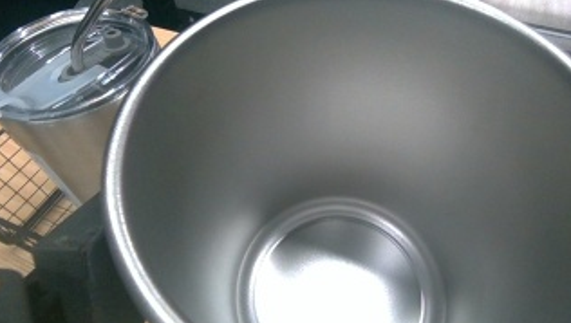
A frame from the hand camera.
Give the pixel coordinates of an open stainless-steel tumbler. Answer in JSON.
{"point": [378, 183]}
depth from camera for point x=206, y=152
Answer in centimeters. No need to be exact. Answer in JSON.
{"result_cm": 9}
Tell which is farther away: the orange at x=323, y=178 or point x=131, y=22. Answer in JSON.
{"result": null}
